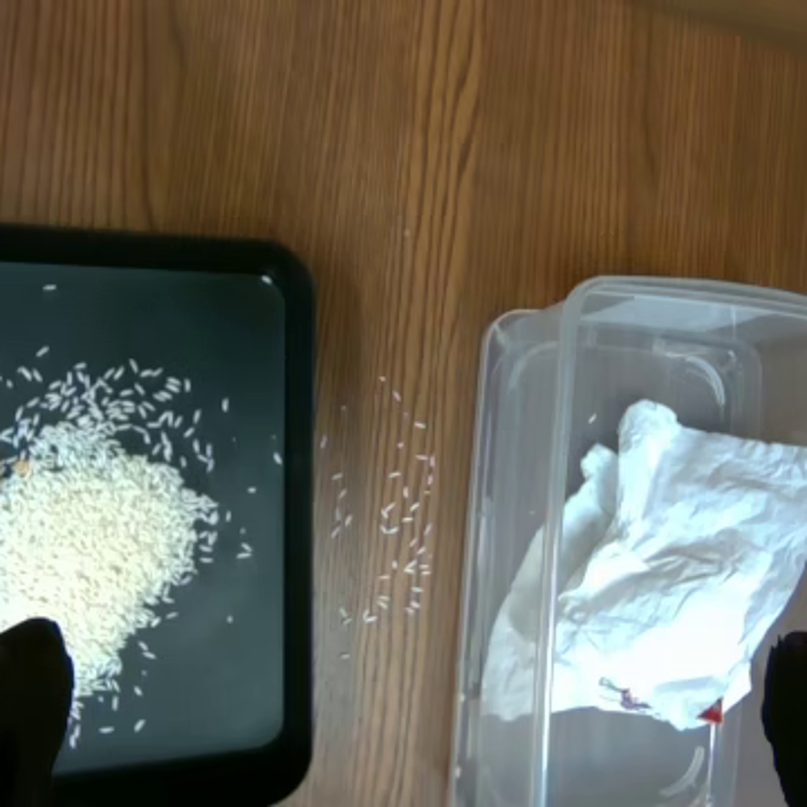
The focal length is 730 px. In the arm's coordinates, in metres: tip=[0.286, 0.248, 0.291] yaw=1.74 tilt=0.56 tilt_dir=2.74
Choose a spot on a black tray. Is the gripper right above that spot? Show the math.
Black tray: pixel (191, 305)
Where the gripper would land: (234, 471)
Gap right in the image ≈ -0.022 m
Gap up in the image ≈ 0.085 m
Image right, in the arm's axes = (cos(yaw), sin(yaw)) = (cos(1.74), sin(1.74)) = (-0.168, 0.986)
Image up, in the arm's axes = (-sin(yaw), cos(yaw)) = (-0.986, -0.168)
Move = gap right × image right + gap up × image up = -0.022 × (-0.168, 0.986) + 0.085 × (-0.986, -0.168) = (-0.080, -0.036) m
Target = tip + move = (0.286, 0.248) + (-0.080, -0.036) = (0.206, 0.212) m
Distance to move = √((-0.080)² + (-0.036)²) = 0.088 m
Lined up (within 0.02 m)? 0.088 ≥ 0.02, so no
